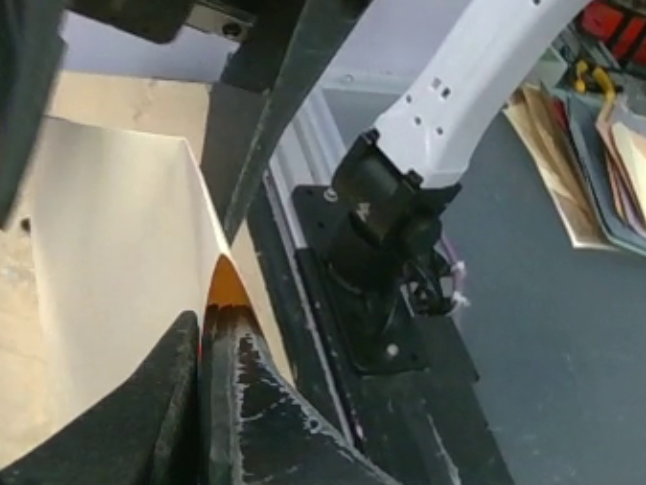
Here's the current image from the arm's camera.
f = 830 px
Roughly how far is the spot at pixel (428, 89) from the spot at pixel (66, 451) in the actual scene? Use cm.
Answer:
53.5cm.
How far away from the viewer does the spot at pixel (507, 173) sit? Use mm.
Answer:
912mm.
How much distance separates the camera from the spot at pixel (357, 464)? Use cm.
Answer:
8.1cm.
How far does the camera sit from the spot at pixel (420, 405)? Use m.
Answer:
0.662m.
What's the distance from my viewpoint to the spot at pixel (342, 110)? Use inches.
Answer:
35.1in.
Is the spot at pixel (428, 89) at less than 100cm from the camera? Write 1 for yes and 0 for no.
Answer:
1
